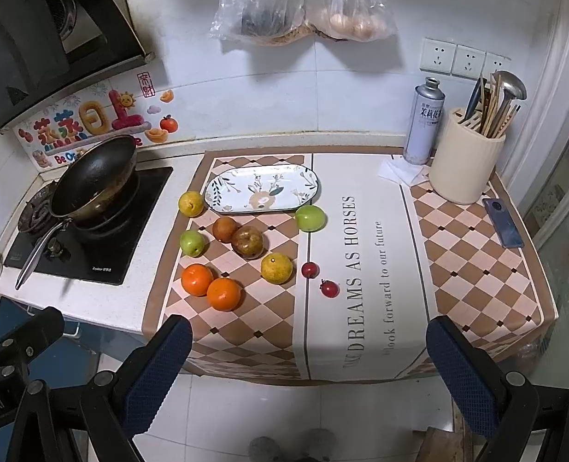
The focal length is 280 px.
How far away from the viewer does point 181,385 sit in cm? 113.5
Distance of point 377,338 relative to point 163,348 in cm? 43.8
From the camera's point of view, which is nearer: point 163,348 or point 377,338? point 163,348
